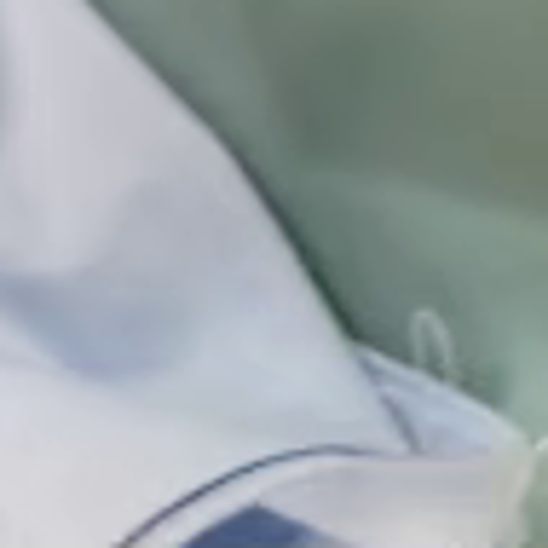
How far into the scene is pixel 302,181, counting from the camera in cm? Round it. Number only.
24
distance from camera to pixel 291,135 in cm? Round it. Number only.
24
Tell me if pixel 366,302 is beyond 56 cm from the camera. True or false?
False
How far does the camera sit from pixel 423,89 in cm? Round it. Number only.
21
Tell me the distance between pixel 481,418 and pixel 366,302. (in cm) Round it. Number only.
3
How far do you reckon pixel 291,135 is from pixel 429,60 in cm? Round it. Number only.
3
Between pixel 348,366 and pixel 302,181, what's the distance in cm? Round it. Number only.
3
